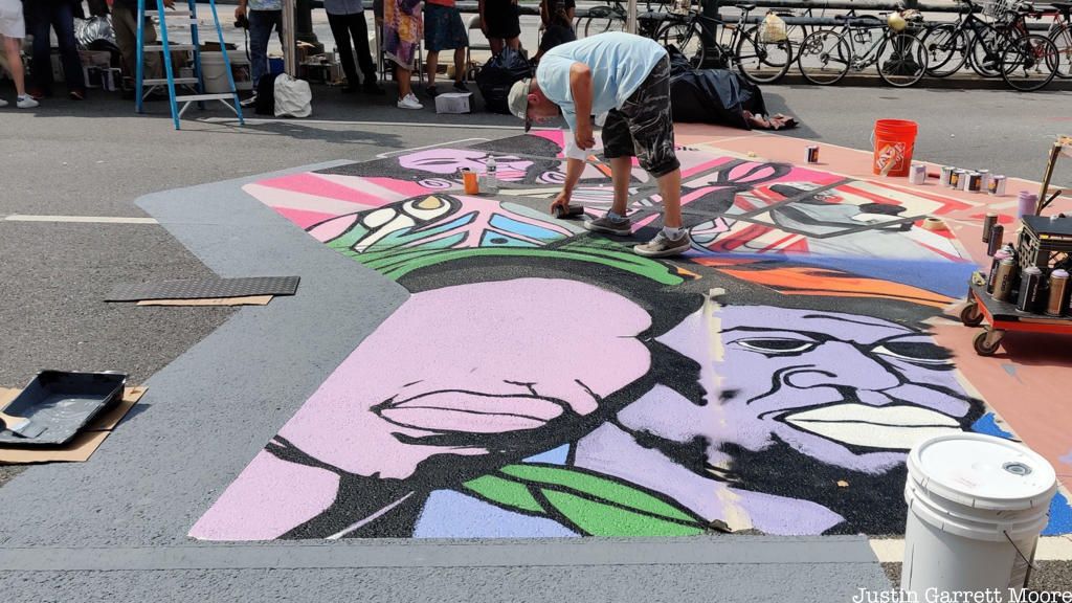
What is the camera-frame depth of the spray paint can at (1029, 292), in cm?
441.4
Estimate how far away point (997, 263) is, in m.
4.66
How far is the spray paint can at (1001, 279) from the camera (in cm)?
456.6
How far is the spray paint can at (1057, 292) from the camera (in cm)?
436.3
